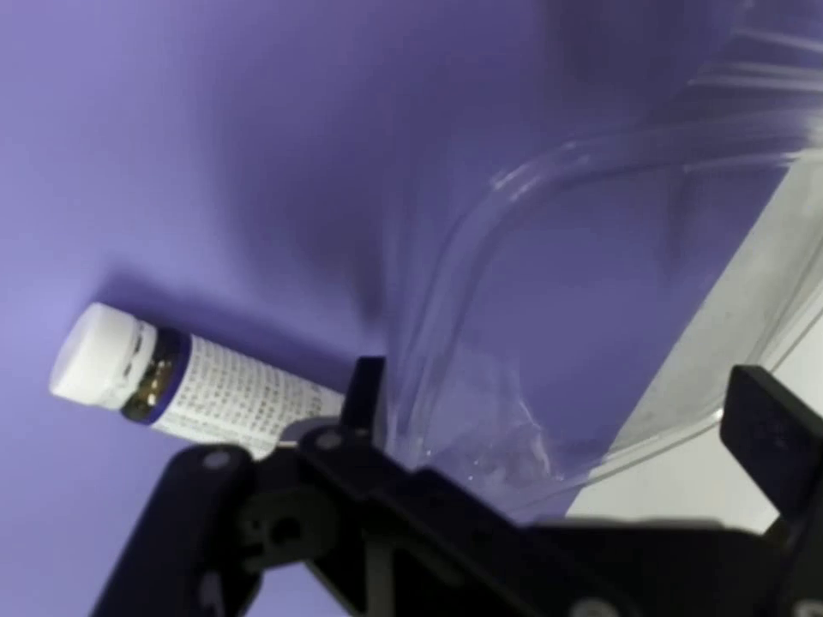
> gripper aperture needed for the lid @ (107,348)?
0.019m
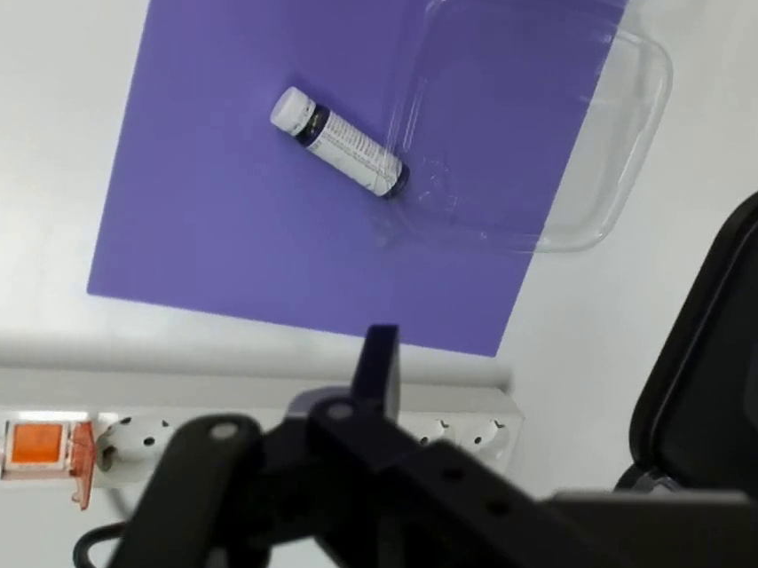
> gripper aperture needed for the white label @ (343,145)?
0.024m
